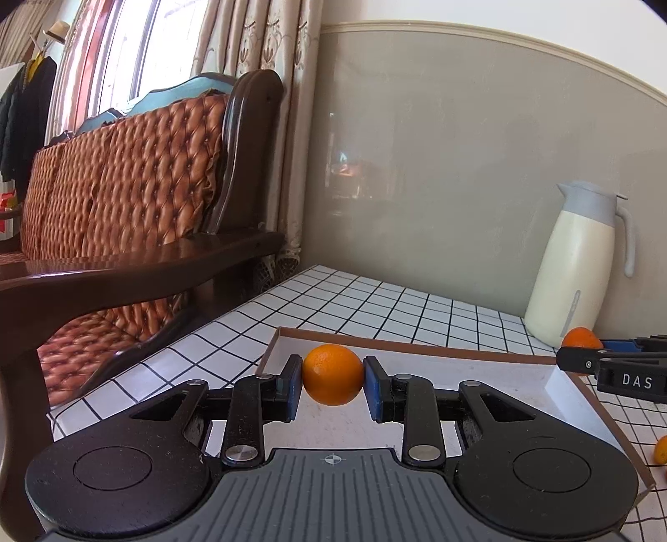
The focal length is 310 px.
### From where the camera stands, is the wooden sofa at (125, 209) or point (218, 110) closer?
Point (218, 110)

### distance from camera to point (518, 189)? Use millimetres.
489 millimetres

### At what distance from the camera does the checked tablecloth at (375, 300) appear? Use millimetres.
514 millimetres

### Depth of point (489, 211) from the viewer? Use millimetres.
525 millimetres

### Give me the range from the camera to point (327, 292). Use millimetres.
521 millimetres

### Estimate the distance between the camera and point (337, 203). Use millimetres.
641 millimetres

### is point (307, 258) nearer to camera compared to point (425, 224)
Answer yes or no.
No

